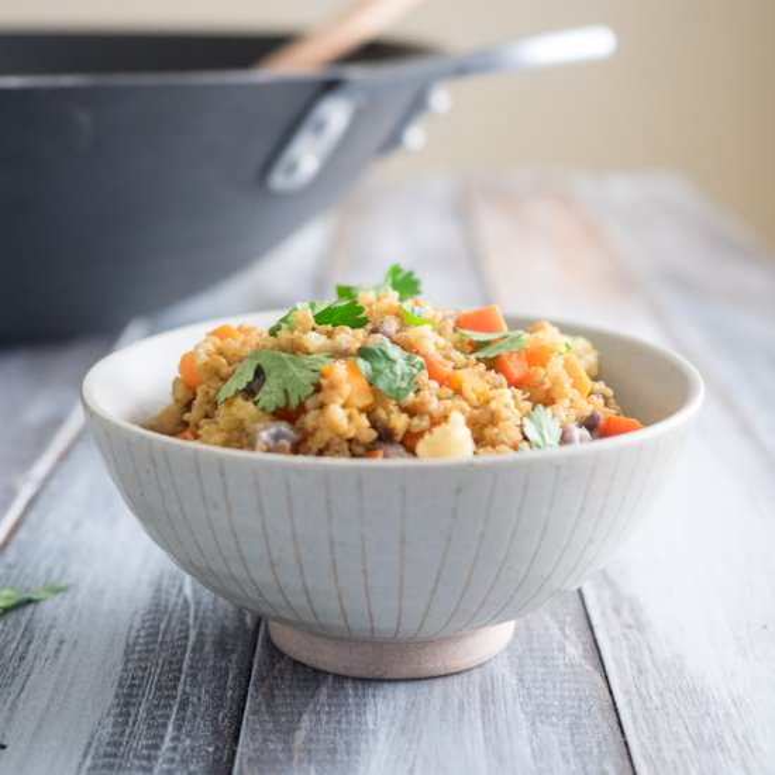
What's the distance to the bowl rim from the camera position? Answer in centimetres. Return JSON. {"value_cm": 44.9}
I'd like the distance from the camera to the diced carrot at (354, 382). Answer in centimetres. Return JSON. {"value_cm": 48.2}
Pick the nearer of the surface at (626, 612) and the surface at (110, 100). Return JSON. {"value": "surface at (626, 612)"}
